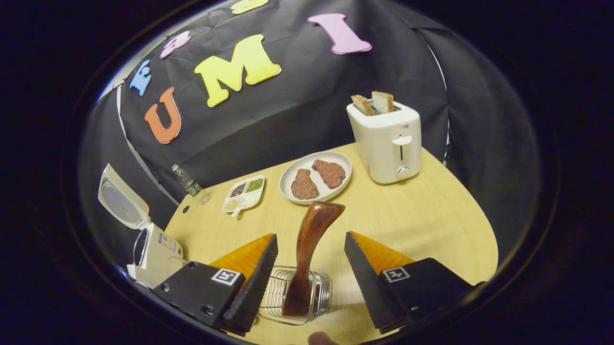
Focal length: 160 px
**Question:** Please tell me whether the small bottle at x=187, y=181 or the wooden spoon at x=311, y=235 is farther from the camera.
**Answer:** small bottle

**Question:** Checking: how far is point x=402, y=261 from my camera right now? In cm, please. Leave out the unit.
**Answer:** 7.7

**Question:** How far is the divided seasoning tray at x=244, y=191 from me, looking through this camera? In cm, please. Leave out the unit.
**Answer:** 48.5

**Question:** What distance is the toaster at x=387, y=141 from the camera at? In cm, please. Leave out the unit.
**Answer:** 23.0

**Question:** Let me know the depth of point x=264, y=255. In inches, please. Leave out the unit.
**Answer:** 3.9

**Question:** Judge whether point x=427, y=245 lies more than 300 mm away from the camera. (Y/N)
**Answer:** N

